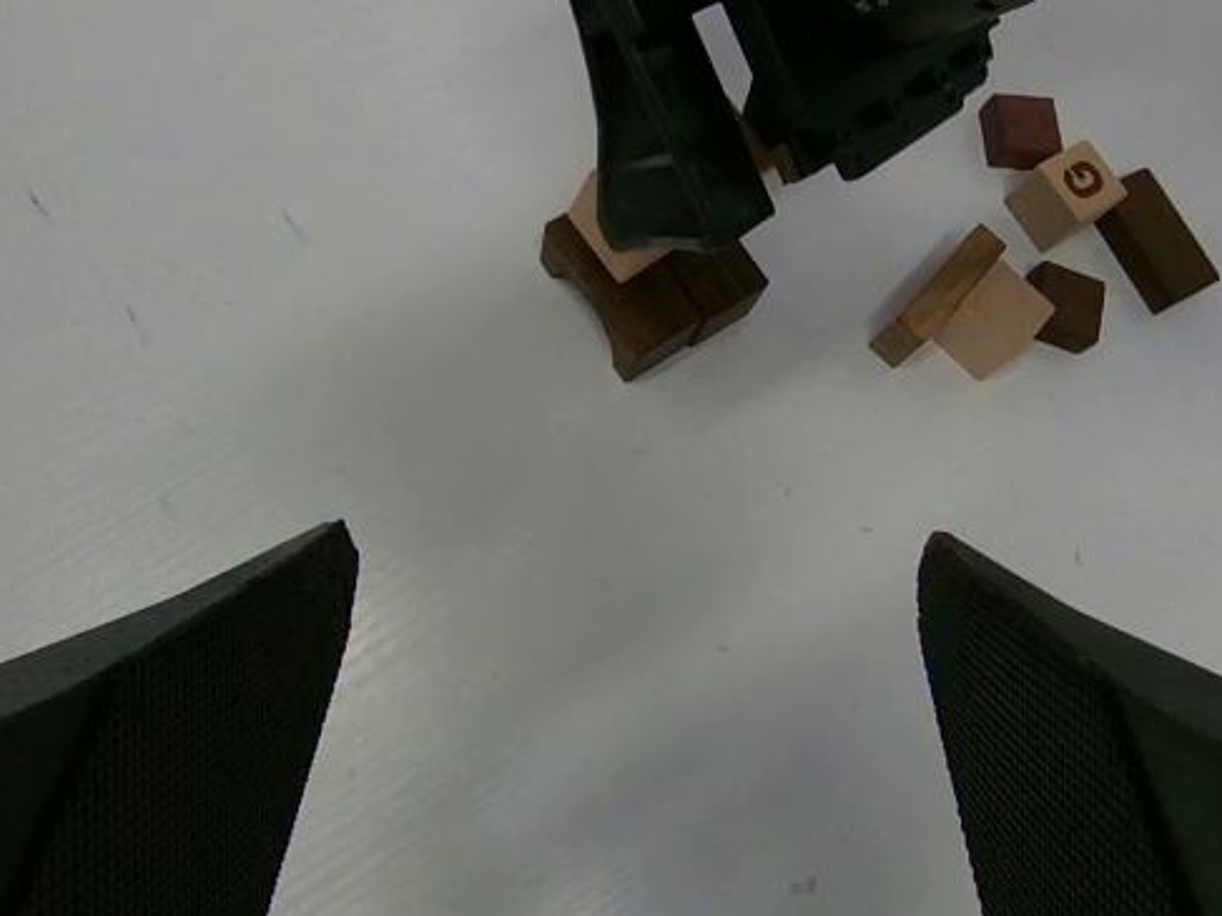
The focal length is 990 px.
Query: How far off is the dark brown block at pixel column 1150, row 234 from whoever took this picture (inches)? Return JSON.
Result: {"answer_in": 16.6}
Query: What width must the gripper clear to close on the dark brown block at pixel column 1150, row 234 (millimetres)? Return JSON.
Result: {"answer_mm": 33}
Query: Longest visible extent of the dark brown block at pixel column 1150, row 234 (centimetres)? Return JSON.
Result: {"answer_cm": 5.0}
